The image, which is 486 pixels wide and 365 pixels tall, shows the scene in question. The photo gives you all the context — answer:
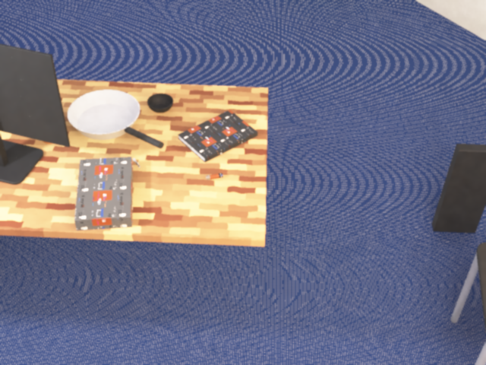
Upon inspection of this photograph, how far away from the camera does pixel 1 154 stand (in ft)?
7.018

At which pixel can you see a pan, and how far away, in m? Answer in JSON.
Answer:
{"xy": [107, 115], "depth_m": 2.372}

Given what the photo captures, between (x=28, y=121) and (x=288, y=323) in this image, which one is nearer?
(x=28, y=121)

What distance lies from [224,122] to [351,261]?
3.472 ft

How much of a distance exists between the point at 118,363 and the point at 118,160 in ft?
3.052

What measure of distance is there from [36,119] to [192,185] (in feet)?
1.645

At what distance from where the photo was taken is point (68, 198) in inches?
82.23

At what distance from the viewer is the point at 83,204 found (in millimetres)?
2009

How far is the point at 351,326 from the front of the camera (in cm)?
281.9

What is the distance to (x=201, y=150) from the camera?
87.92 inches

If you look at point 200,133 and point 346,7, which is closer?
point 200,133

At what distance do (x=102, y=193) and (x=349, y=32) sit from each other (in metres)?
2.805

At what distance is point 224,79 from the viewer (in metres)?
4.031

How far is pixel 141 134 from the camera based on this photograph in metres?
2.222

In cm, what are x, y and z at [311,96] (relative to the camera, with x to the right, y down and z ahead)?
(38.9, -48.8, 393.3)

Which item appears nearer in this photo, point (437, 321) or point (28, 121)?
point (28, 121)

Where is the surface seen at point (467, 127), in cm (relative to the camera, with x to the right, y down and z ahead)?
(121.6, -29.8, 376.2)

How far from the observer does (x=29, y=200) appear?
2.080m

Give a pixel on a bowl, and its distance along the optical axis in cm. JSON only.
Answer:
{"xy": [160, 103], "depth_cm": 242.7}
